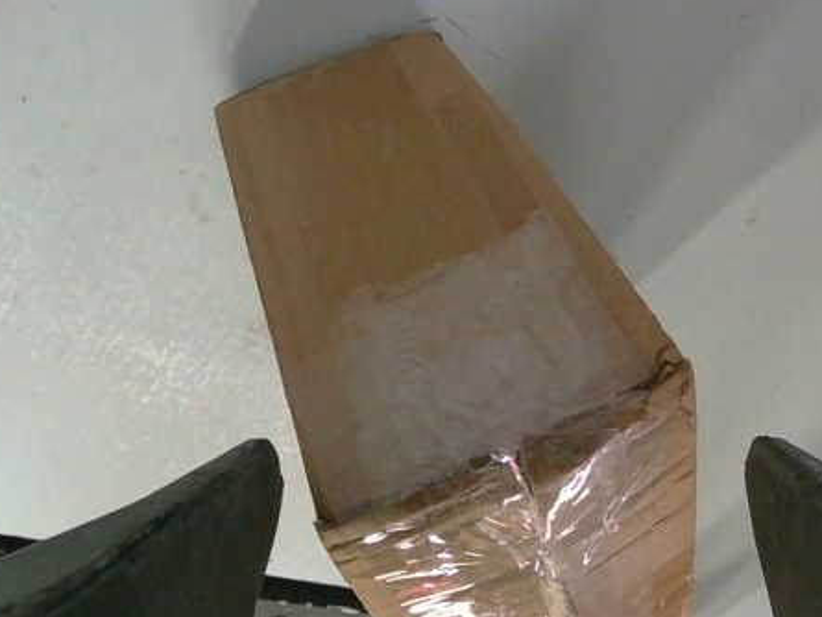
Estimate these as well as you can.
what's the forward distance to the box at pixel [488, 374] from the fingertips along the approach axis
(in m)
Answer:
Around 0.013 m
